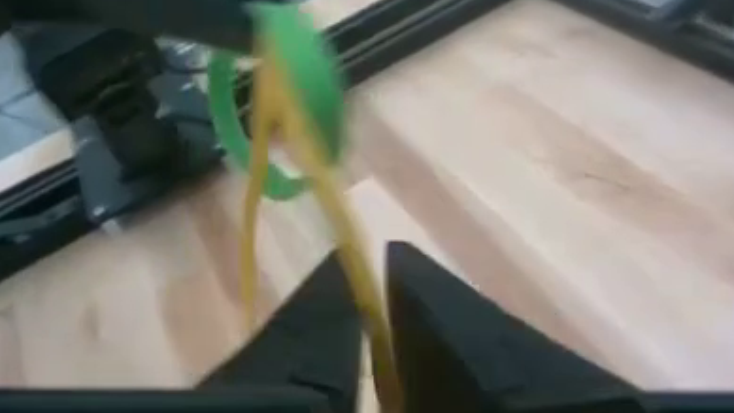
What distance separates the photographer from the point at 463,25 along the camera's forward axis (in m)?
0.546

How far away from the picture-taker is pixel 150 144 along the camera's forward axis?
468 mm

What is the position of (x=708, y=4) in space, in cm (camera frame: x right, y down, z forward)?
(24.4, -14.5, 44.7)

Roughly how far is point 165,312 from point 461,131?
0.246 meters

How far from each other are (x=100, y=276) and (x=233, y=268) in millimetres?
111

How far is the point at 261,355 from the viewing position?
2.58 inches

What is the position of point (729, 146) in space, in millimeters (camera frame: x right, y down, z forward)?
(219, -37, 386)

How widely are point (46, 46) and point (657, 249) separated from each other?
15.70 inches

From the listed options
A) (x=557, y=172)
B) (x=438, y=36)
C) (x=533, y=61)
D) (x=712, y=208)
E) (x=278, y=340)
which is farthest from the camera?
(x=438, y=36)

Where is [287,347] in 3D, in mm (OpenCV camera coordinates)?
(-9, 15, 68)

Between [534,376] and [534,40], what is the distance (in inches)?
18.95

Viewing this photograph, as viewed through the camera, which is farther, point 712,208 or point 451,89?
point 451,89

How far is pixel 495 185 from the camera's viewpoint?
16.22 inches

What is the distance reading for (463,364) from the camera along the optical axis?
68mm

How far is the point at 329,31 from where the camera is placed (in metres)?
0.562

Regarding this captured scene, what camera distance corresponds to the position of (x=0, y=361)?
1.359 feet

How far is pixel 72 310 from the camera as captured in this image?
0.430m

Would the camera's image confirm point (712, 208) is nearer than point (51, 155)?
Yes

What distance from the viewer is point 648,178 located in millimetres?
385

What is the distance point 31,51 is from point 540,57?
14.85 inches

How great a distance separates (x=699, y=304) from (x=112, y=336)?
1.146ft

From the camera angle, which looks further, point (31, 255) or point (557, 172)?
point (31, 255)

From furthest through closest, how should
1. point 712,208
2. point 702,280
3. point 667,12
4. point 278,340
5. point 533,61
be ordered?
point 533,61, point 667,12, point 712,208, point 702,280, point 278,340
